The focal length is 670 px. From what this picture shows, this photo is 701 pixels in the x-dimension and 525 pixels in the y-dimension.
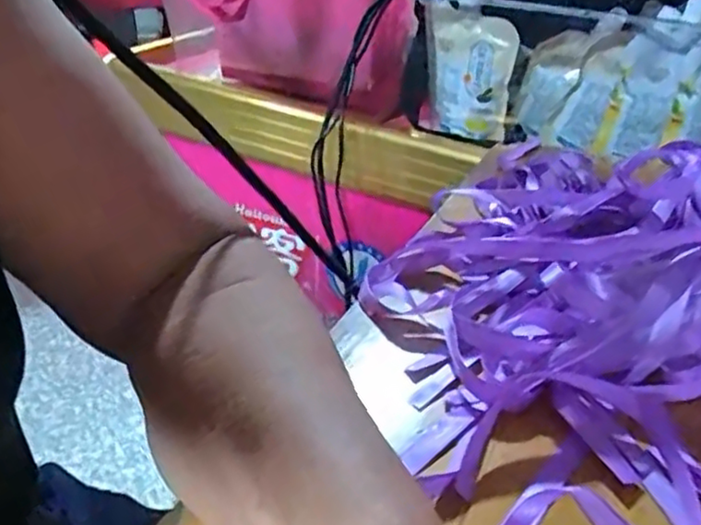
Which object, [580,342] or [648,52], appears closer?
[580,342]

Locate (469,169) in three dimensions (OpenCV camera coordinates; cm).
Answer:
(10.2, -8.1, 57.2)

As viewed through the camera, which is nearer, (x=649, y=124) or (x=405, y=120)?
(x=649, y=124)

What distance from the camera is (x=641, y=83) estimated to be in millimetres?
536

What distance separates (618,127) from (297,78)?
0.990 feet

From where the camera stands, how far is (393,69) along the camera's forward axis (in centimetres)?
66.2

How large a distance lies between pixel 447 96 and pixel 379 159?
0.086 meters

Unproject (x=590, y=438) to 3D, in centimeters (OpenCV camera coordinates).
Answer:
(9.3, 6.8, 25.9)

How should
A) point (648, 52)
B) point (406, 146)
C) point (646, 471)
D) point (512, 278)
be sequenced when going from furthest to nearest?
point (406, 146), point (648, 52), point (512, 278), point (646, 471)

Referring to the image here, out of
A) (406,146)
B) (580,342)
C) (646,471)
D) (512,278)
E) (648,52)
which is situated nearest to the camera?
(646,471)

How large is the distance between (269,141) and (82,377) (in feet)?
1.406

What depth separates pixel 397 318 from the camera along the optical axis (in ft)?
1.089

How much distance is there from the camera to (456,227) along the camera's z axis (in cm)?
39.3

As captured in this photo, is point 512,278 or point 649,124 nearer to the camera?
point 512,278

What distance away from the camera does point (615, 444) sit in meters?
0.258

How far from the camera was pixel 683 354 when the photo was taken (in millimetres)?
277

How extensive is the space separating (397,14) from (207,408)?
0.523 m

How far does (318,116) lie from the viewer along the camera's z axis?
0.642 metres

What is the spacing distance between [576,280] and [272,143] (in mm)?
436

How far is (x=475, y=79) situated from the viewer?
59.1 cm

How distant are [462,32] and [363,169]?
15.0 centimetres

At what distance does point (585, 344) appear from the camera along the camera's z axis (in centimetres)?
28.4

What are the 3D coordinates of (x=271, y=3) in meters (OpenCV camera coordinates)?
(-0.077, -0.254, 0.652)
